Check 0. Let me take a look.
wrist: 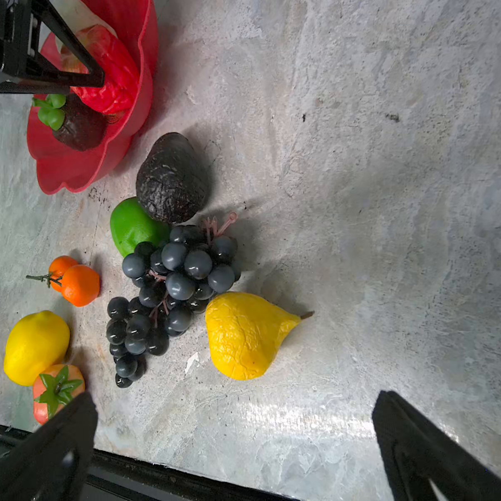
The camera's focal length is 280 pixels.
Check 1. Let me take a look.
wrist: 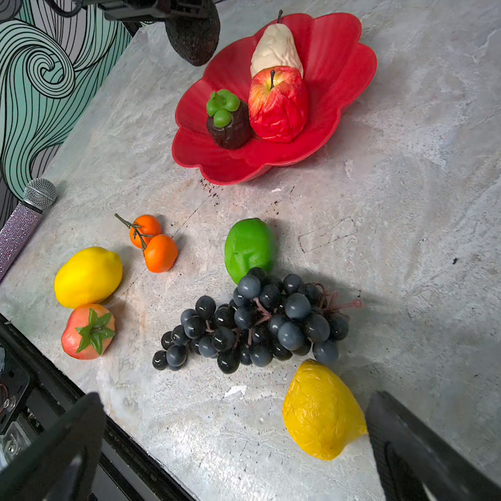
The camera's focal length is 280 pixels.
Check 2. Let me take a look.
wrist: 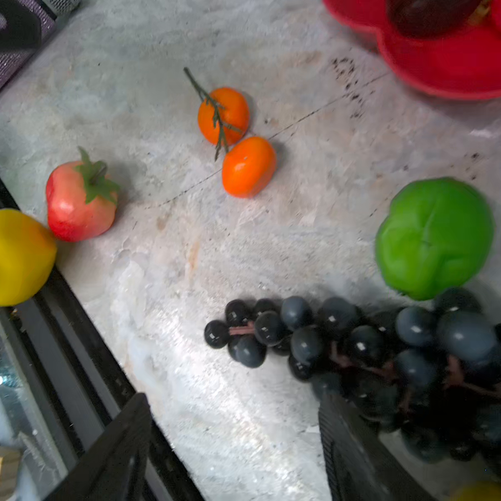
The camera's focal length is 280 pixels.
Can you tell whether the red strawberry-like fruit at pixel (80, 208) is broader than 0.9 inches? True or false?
true
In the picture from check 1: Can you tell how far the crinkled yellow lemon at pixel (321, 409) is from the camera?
6.9 inches
